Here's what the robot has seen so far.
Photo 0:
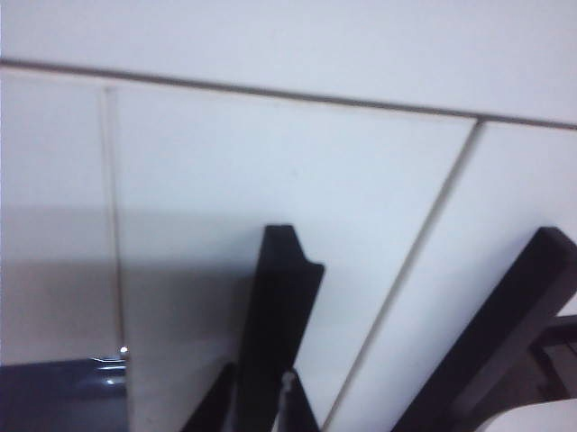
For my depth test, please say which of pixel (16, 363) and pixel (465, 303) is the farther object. pixel (465, 303)
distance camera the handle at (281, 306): 8 centimeters
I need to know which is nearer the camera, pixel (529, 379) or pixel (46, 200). pixel (46, 200)
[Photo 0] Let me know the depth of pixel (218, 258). 9 centimeters
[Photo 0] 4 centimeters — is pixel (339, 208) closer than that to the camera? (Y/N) N
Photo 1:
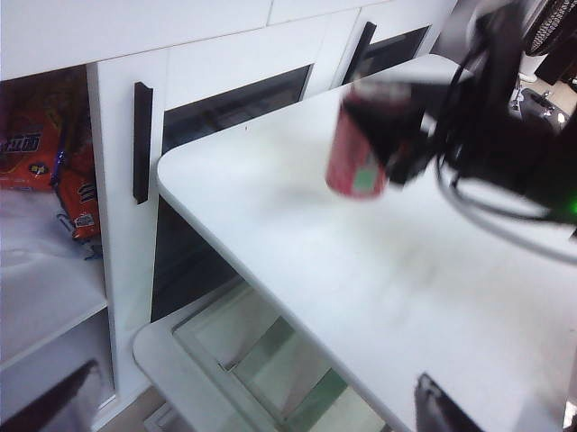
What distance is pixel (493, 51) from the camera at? 27 centimeters
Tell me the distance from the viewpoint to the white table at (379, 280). 41 centimeters
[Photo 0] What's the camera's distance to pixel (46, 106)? 6 centimeters
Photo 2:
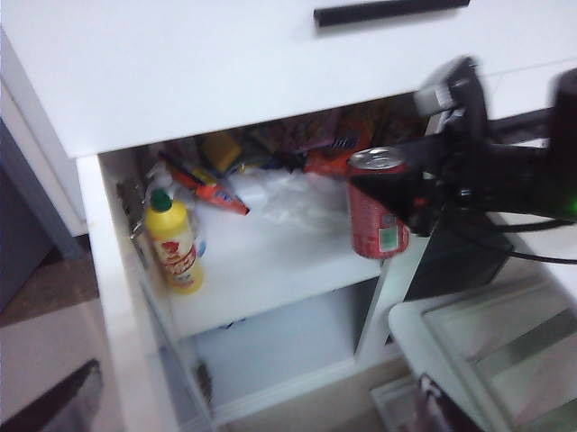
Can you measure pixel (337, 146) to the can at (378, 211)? 48 centimeters
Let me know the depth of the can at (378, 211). 40 centimeters
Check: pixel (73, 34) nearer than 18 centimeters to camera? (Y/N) N
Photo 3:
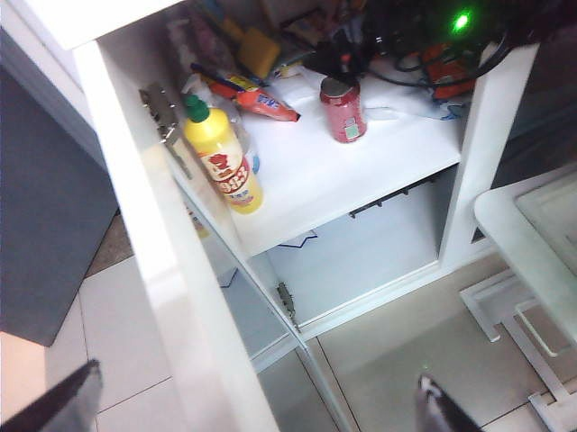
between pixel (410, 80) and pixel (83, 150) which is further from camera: pixel (83, 150)
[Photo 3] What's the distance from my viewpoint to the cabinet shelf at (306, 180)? 71 centimeters
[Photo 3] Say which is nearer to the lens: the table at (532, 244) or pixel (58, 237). the table at (532, 244)
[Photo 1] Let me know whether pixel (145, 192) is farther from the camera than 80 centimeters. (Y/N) N
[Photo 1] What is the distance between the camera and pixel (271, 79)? 53 centimeters
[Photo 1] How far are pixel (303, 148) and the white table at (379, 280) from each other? 20 centimeters
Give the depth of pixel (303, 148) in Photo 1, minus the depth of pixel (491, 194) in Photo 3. -23 centimeters
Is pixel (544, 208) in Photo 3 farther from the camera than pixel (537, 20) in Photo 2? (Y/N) Y
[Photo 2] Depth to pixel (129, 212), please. 47 centimeters
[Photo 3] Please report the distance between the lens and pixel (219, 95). 69 centimeters
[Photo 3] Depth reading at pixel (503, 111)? 58 centimeters
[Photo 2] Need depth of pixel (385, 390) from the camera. 110 centimeters
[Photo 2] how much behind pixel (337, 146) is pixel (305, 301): 32 centimeters
